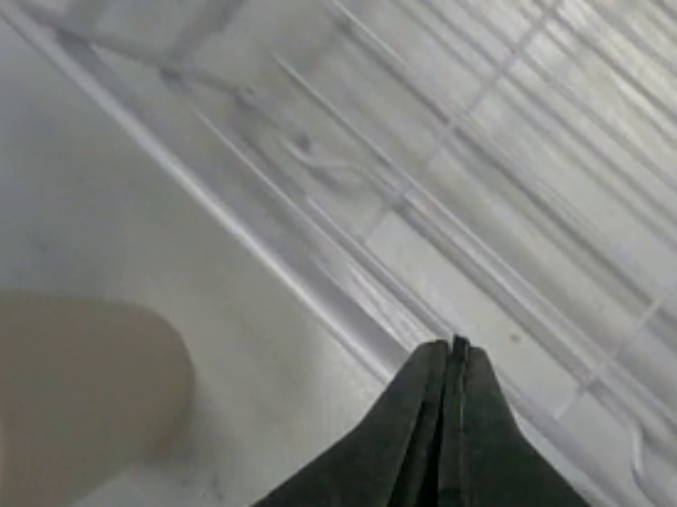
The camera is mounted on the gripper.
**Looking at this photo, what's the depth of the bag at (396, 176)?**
I don't see the bag anywhere in the frame.

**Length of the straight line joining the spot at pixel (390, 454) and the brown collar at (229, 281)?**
I don't see a brown collar.

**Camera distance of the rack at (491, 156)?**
about 34.2 cm

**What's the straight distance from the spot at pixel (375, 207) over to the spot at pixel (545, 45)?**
about 8.5 cm

